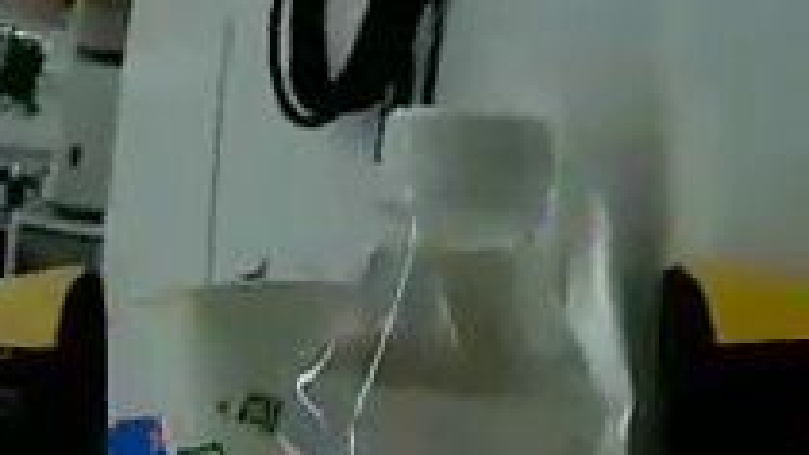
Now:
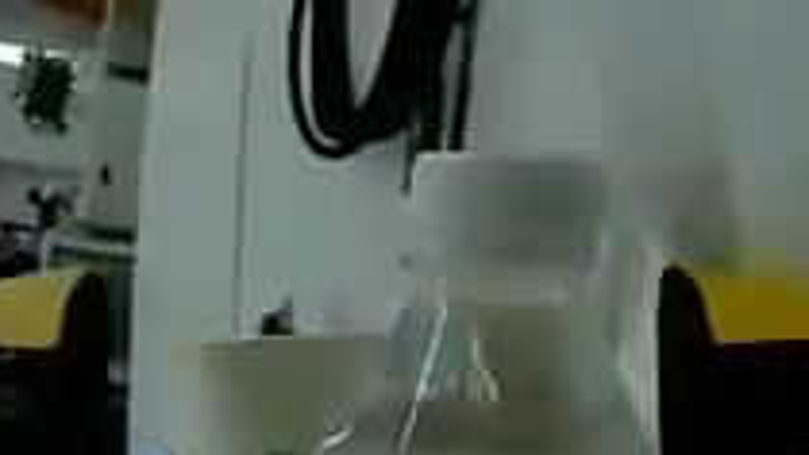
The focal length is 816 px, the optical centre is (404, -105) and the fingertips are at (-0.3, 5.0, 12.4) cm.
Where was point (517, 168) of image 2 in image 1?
[478, 124]
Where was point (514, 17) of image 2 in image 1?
[486, 1]
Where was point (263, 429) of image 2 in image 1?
[243, 370]
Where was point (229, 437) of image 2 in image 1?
[211, 374]
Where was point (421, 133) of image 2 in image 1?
[393, 101]
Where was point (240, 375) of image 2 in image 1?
[223, 318]
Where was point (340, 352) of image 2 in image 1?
[316, 297]
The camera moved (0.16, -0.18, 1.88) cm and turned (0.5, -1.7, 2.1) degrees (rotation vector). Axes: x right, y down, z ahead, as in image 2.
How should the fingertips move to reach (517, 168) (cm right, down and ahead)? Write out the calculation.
In image 1: (478, 124)
Lens distortion: too large to triangulate
Depth by eye ≈ 12.2 cm
Right of the camera ≈ 1.8 cm
Down from the camera ≈ 4.3 cm
Offset = (right, down, depth) − fingertips = (1.8, 4.3, 12.2) − (-0.3, 5.0, 12.4) = (2.1, -0.7, -0.2) cm
Between the fingers? maybe
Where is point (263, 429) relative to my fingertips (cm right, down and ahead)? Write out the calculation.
In image 1: (243, 370)
Lens distortion: too large to triangulate
Depth by eye ≈ 15.0 cm
Right of the camera ≈ -3.1 cm
Down from the camera ≈ 11.8 cm
Offset = (right, down, depth) − fingertips = (-3.1, 11.8, 15.0) − (-0.3, 5.0, 12.4) = (-2.8, 6.8, 2.6) cm
Between the fingers? no
